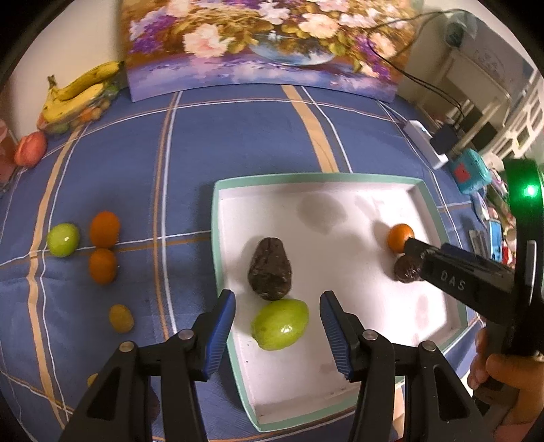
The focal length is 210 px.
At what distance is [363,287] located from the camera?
201 mm

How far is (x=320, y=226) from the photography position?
0.218 metres

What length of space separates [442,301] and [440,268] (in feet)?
0.576

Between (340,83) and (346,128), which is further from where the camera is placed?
(340,83)

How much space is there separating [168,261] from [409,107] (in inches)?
26.81

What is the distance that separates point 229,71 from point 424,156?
0.416 meters

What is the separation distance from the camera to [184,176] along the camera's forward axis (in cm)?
21.5

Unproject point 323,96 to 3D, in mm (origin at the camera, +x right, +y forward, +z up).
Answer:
(94, 325, 274)

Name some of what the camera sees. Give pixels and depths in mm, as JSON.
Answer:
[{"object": "blue cloth", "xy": [238, 136], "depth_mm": 246}, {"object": "green fruit", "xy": [279, 324], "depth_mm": 144}, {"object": "dark avocado", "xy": [270, 269], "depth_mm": 162}]

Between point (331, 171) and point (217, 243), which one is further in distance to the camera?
point (331, 171)

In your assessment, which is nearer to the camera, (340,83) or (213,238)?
(213,238)

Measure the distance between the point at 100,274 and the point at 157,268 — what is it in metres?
0.060

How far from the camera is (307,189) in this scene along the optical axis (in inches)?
8.93

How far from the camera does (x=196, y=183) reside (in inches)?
8.45

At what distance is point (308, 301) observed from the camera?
7.39 inches

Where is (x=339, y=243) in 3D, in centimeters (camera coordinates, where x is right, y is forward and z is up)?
(6.9, 21.5, -0.5)

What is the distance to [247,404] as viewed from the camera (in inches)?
4.94

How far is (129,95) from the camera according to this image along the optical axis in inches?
10.56
